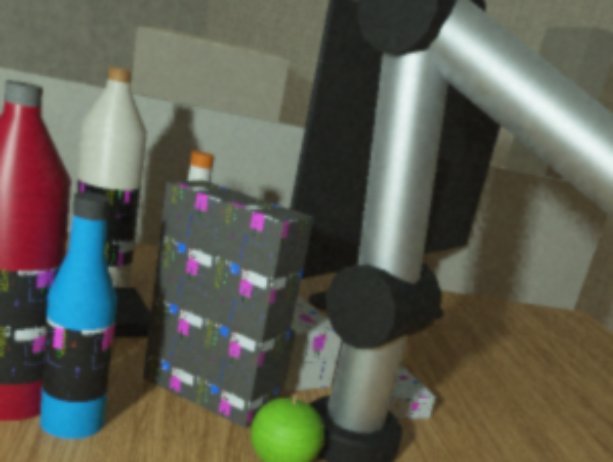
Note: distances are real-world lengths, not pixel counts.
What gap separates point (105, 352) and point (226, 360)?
0.134m

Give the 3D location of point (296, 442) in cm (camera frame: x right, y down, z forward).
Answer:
(-1.0, 20.1, 64.2)

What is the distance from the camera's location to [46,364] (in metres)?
0.650

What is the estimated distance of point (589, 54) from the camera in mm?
2071

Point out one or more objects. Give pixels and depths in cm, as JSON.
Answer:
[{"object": "box", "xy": [224, 296], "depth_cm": 72.6}, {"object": "bottle", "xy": [11, 257], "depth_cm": 62.6}]

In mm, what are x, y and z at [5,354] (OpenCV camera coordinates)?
(-281, 116, 648)

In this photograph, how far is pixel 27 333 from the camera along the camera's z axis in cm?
65.1

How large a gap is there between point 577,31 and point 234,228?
1.772m

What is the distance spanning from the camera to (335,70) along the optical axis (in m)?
0.904

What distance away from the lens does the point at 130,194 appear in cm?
101.4

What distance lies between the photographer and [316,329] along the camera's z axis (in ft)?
2.749

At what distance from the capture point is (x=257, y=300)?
70.5 cm

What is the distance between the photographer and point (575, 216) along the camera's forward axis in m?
1.457
